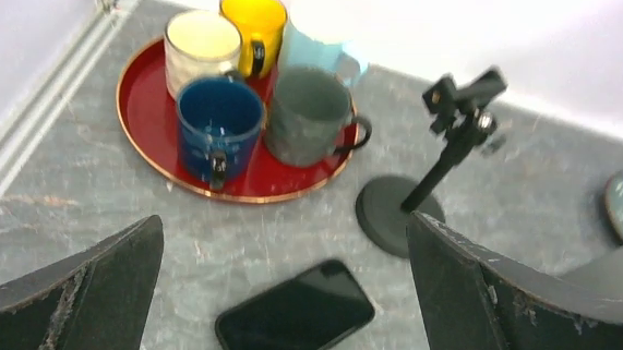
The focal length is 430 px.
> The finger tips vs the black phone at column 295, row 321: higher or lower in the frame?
higher
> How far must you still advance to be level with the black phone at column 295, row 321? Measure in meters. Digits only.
0.069
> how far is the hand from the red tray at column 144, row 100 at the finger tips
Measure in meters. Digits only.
0.431
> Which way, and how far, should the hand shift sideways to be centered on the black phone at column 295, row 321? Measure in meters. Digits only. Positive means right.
0.007
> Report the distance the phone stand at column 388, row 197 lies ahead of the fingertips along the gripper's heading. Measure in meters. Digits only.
0.220
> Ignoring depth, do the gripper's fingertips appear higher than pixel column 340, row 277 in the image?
yes
